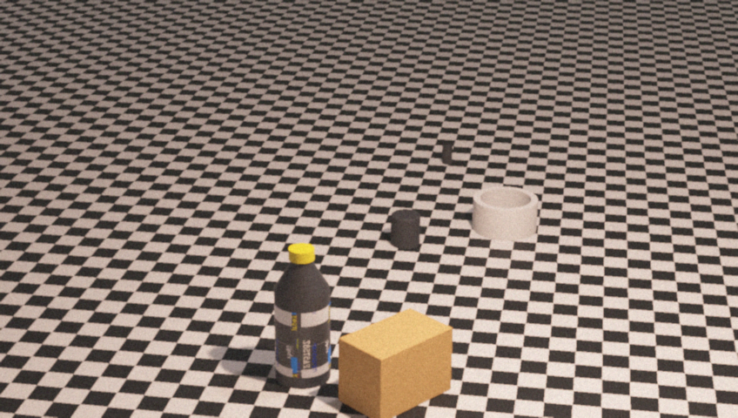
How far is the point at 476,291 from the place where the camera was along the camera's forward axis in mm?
1870

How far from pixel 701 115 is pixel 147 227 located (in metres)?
1.101

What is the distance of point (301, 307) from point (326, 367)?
0.303 ft

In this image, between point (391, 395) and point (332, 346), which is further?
point (332, 346)

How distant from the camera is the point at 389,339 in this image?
61.62 inches

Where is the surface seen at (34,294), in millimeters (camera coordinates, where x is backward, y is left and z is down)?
(-1850, 449, 115)

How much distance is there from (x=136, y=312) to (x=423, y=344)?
1.439ft

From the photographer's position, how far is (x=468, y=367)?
1.673 metres

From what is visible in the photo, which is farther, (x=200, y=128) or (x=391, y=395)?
(x=200, y=128)

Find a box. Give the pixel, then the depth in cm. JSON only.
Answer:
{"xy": [394, 364], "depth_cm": 153.9}

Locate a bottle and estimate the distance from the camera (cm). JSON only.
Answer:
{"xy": [302, 322], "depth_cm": 158.9}

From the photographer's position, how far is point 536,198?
6.738 feet

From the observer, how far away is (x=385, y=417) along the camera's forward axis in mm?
1554

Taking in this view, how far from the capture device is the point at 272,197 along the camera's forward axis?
2181mm

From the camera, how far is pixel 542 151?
2.389 meters

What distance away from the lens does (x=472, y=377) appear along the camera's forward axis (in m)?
1.651

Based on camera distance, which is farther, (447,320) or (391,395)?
(447,320)

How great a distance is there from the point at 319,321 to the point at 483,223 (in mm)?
505

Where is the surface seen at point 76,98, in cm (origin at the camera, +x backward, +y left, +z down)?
(-264.1, 56.1, -21.1)
